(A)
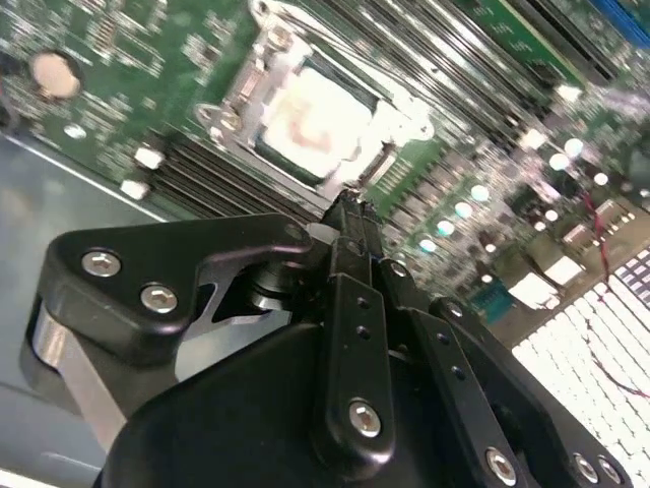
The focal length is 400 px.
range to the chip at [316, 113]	191 mm.
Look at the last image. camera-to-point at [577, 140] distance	197 mm.
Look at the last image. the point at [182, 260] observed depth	81 mm.
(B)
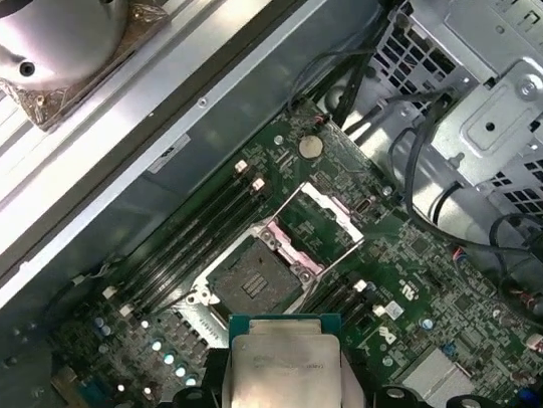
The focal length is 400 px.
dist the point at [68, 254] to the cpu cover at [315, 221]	189 mm.
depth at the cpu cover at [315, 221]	336 mm.
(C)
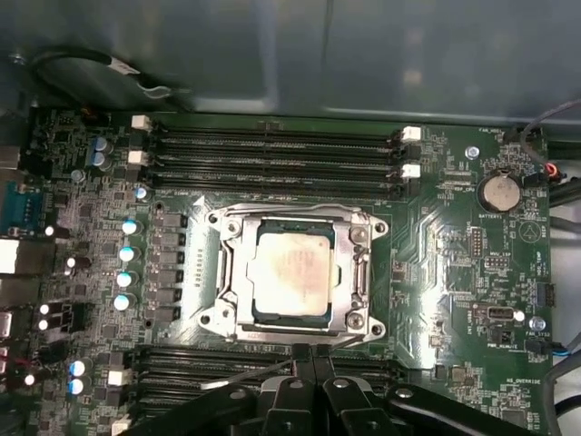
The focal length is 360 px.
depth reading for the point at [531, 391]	191 mm.
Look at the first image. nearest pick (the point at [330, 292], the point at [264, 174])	The point at [330, 292].
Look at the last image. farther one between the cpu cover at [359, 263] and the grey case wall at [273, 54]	The cpu cover.
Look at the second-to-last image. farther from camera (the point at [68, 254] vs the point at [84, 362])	The point at [84, 362].
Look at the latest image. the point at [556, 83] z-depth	161 mm.
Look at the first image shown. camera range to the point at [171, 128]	204 mm.
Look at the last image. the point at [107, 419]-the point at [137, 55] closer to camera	The point at [137, 55].
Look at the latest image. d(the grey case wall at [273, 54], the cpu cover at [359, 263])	112 mm.
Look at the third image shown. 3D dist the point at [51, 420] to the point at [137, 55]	196 mm.
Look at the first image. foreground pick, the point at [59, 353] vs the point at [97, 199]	The point at [59, 353].
